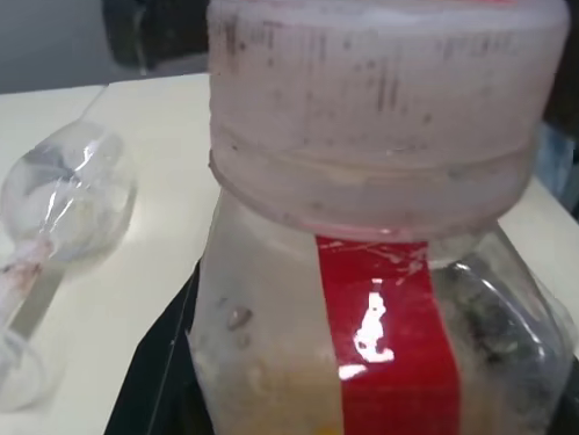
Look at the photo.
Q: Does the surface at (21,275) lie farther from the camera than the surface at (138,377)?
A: Yes.
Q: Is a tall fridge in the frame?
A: No.
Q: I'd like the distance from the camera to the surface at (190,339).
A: In camera coordinates, the surface at (190,339) has a depth of 64 mm.
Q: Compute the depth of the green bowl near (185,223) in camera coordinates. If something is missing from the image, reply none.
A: none
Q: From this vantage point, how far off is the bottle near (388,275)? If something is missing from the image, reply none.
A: The bottle near (388,275) lies at roughly 57 mm from the camera.
